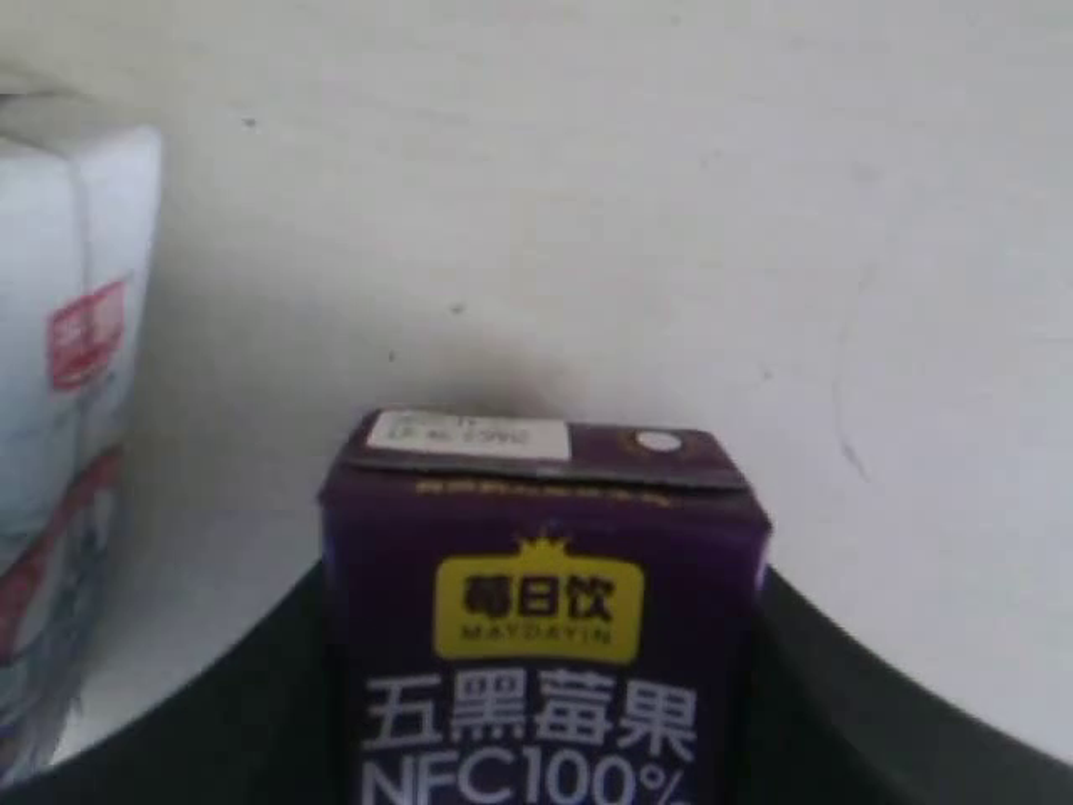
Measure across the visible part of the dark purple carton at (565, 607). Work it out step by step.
True size ≈ 4.4 cm
Edge pixels: (329, 607), (751, 607)
Apparent size = 751 - 329 = 422 px
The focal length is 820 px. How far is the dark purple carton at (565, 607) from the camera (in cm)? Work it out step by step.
Depth = focal length × true size / apparent size = 820 × 4.4 / 422 = 8.5 cm
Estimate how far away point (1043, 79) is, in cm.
11.0
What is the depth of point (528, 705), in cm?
8.4
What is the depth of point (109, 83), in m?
0.108
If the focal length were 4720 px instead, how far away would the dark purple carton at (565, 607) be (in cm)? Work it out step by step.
Depth = focal length × true size / apparent size = 4720 × 4.4 / 422 = 49.2 cm
